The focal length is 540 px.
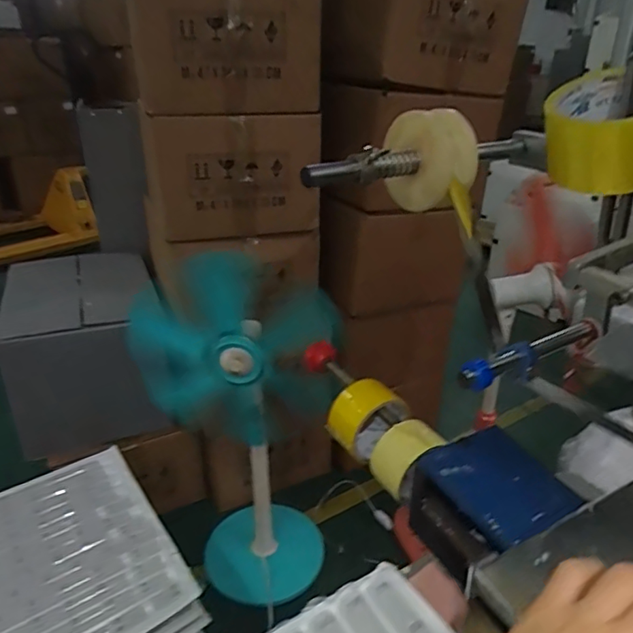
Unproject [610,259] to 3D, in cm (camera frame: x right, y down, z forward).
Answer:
(15.1, -2.9, 27.4)

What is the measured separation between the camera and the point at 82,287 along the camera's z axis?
138.3cm

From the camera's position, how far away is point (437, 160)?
16.71 inches

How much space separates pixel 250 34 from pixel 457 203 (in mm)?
734

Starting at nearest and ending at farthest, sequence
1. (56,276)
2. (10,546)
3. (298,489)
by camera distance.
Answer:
1. (10,546)
2. (56,276)
3. (298,489)

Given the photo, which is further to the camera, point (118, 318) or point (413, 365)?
point (413, 365)

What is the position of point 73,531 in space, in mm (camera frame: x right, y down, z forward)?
(-345, 306, 760)

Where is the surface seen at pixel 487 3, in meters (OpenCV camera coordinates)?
(0.354, -0.650, 1.112)

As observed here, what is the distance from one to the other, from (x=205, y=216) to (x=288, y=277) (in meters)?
0.228

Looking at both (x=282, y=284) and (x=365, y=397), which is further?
(x=282, y=284)

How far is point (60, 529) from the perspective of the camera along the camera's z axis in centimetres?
76.6

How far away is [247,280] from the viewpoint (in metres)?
1.222

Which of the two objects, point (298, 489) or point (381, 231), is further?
point (298, 489)

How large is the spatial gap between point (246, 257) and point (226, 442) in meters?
0.465

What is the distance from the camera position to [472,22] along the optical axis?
1.116 metres

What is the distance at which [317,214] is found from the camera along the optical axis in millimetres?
1197

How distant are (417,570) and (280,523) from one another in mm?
746

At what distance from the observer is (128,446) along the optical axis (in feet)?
4.147

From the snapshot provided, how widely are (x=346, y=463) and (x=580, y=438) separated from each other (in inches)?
27.09

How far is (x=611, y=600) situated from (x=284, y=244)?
40.11 inches

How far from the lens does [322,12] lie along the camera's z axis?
3.394ft

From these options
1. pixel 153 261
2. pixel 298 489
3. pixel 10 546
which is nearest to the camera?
pixel 10 546

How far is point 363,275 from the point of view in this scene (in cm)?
130.0
